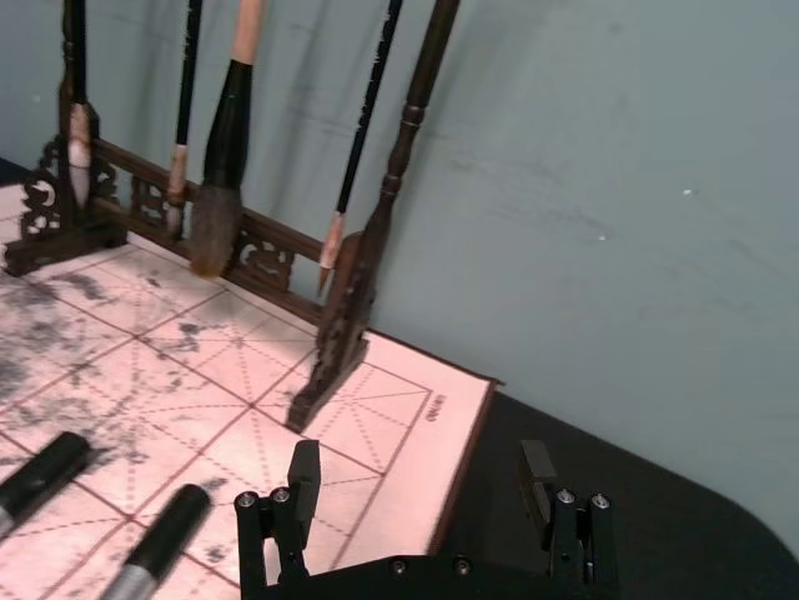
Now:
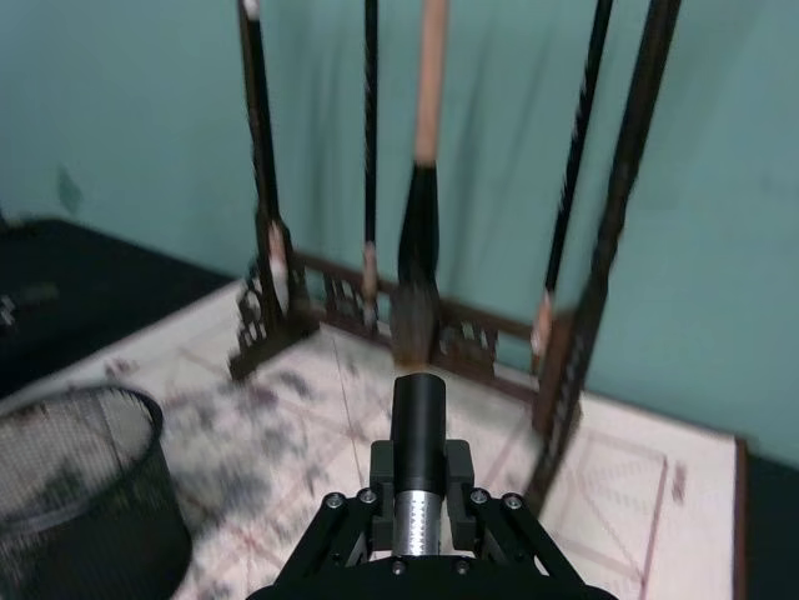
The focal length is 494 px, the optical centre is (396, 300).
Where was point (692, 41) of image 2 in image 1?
[498, 29]
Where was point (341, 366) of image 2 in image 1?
[141, 277]
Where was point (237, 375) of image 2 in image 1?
[13, 268]
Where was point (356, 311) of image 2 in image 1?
[161, 219]
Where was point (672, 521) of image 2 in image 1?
[420, 436]
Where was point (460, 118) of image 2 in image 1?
[299, 50]
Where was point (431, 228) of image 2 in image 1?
[240, 132]
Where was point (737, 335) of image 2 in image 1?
[502, 293]
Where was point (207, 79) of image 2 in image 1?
out of view
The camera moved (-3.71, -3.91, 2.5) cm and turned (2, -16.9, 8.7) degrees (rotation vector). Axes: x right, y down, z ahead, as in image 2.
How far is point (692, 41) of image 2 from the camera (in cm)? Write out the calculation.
Match in image 1: (498, 29)
Lens distortion: small
Without the rotation = (498, 29) rotated by (-2, 16.9, -8.7) degrees = (613, 1)
Parallax in x = 613 - 692 = -79 px
Pixels from centre = 613 - 396 = 217 px
Depth = (focal length * move right - pixels from centre * move ahead) / parallax = (494 * (-3.71) - 217 * 2.5) / (-79) = (-1832.74 - 542.5) / (-79) = -2375.24 / (-79) = 30.1 cm
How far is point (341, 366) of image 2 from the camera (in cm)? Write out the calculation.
Match in image 1: (141, 277)
Lens distortion: small
Without the rotation = (141, 277) rotated by (-2, 16.9, -8.7) degrees = (306, 320)
Parallax in y = 320 - 366 = -46 px
Pixels from centre = 320 - 300 = 20 px
Depth = (focal length * move down - pixels from centre * move ahead) / parallax = (494 * (-3.91) - 20 * 2.5) / (-46) = (-1931.54 - 50) / (-46) = -1981.54 / (-46) = 43.1 cm
